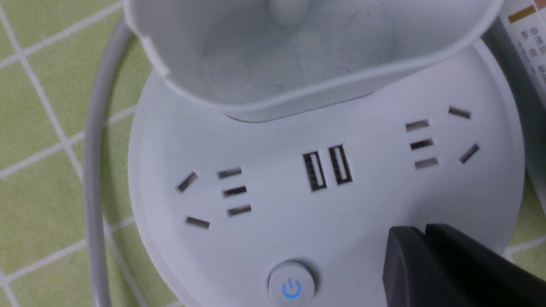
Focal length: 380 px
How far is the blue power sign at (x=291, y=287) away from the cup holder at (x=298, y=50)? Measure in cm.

7.5

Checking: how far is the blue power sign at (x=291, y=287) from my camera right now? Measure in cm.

12.3

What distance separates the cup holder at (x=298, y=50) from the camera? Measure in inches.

4.8

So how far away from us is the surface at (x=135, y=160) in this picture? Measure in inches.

4.9

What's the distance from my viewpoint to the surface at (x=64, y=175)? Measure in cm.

15.2

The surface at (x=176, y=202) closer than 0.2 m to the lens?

yes

